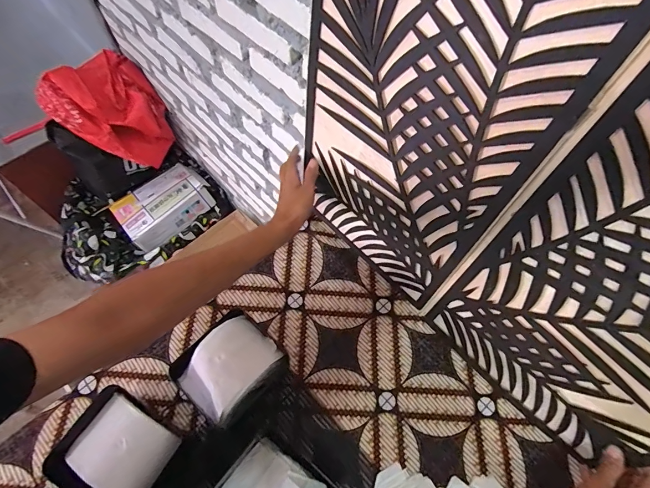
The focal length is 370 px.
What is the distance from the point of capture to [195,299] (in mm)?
442

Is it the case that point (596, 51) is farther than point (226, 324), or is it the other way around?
point (226, 324)

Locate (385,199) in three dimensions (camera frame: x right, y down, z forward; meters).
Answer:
(0.086, -0.063, 0.531)

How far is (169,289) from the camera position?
417 millimetres

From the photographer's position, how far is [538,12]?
0.884 feet

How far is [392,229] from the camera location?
563mm

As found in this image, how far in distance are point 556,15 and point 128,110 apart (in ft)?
4.274

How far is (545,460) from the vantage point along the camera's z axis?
1.905 feet

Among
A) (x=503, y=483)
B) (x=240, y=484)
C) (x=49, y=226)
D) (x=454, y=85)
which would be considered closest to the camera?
(x=454, y=85)

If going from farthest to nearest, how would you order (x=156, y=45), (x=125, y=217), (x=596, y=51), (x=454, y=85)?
(x=125, y=217) > (x=156, y=45) > (x=454, y=85) > (x=596, y=51)

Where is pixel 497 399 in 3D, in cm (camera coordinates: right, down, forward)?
(26.3, 23.8, 57.2)

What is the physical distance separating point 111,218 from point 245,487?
4.075 feet

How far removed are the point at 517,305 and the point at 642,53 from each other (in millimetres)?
291

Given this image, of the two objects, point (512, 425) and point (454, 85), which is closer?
point (454, 85)

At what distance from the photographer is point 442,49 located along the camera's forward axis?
0.339 m

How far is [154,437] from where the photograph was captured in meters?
0.471

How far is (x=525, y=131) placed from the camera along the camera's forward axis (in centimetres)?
32.4

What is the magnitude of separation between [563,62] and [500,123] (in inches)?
2.67

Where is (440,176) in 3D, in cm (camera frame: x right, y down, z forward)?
(13.1, -7.7, 42.7)

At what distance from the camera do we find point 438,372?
59.1 cm

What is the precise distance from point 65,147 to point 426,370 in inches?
48.51

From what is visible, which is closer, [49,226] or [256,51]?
[256,51]

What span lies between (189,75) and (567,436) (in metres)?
1.074
